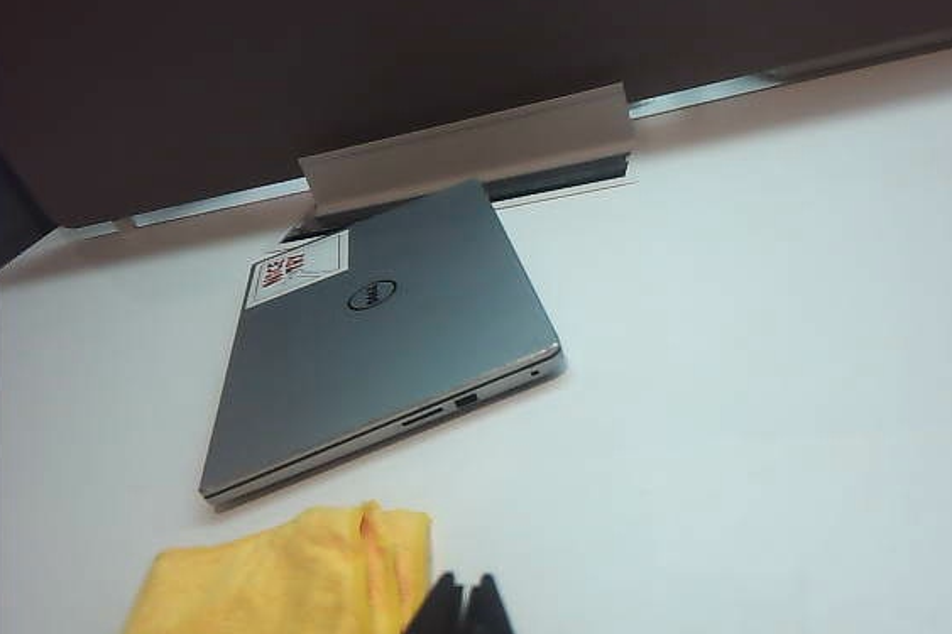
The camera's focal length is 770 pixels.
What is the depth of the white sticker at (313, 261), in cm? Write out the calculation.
Actual size ~ 9.4 cm
Opposite edges: (250, 285), (349, 248)
Apparent size = sqrt((349 - 250)**2 + (285 - 248)**2) = 106 px
Depth = focal length * actual size / apparent size = 770 * 9.4 / 106 = 68.3 cm
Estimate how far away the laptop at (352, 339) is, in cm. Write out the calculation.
Actual size ~ 22.4 cm
Opposite edges: (224, 390), (523, 272)
Apparent size = sqrt((523 - 224)**2 + (390 - 272)**2) = 321 px
Depth = focal length * actual size / apparent size = 770 * 22.4 / 321 = 53.7 cm
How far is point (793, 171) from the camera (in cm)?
59.7
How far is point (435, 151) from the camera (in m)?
0.807
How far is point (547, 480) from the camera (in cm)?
39.8
